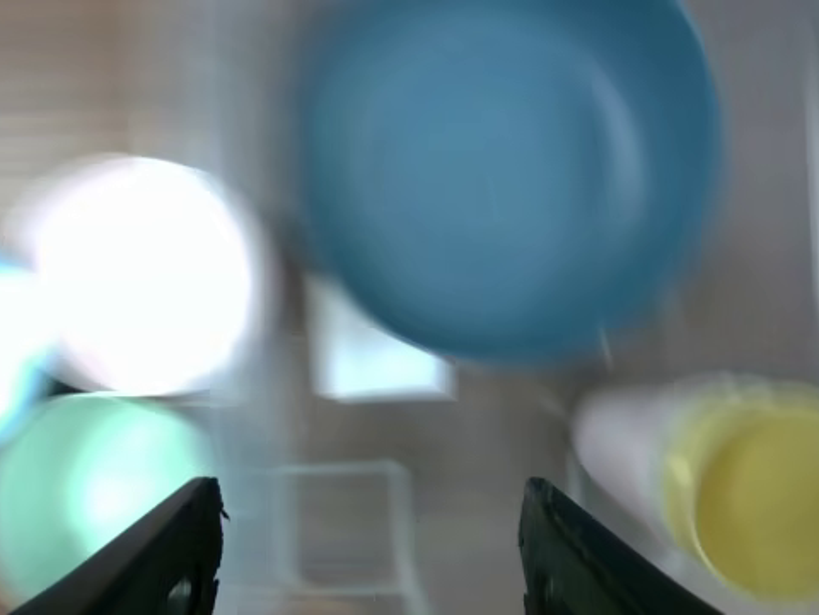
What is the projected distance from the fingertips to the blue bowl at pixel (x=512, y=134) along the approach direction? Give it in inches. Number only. 9.8
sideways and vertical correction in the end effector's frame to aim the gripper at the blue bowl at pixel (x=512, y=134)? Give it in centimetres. right: 7.7; up: 2.4
